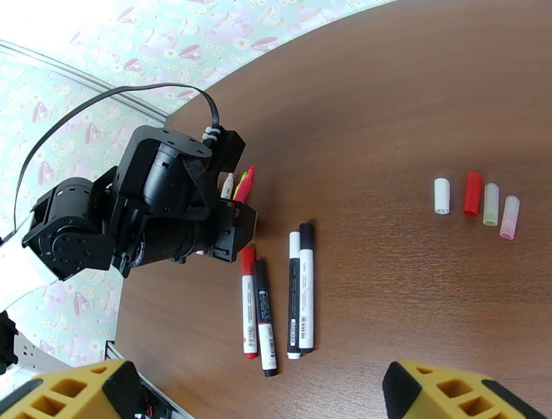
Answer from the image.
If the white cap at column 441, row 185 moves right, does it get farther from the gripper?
Yes.
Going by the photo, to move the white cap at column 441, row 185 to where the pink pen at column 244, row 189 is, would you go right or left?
Left.
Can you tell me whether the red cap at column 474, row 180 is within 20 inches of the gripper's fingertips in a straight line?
Yes.
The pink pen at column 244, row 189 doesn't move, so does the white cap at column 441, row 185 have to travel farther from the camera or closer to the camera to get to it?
Farther.
